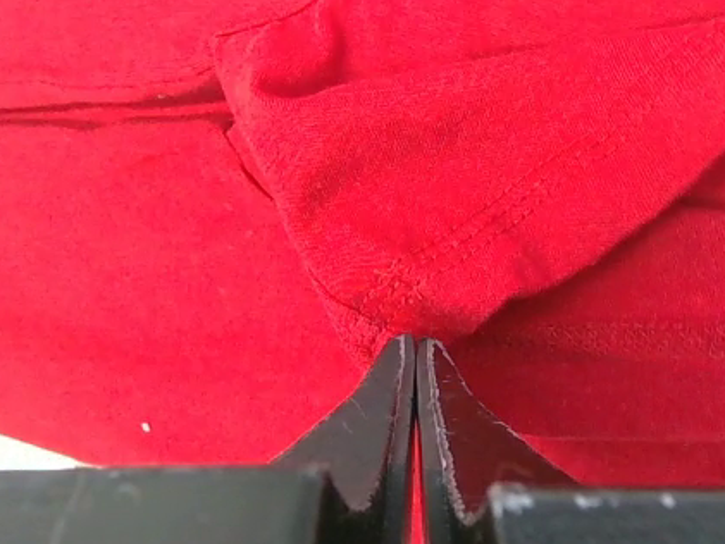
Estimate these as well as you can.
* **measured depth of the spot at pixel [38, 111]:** 23.5 cm
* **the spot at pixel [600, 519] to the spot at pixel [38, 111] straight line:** 24.4 cm
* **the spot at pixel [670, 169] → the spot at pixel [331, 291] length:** 7.7 cm
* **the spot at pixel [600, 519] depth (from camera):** 3.1 cm
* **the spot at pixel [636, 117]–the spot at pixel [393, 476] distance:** 9.5 cm
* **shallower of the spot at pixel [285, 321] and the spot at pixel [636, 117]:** the spot at pixel [636, 117]
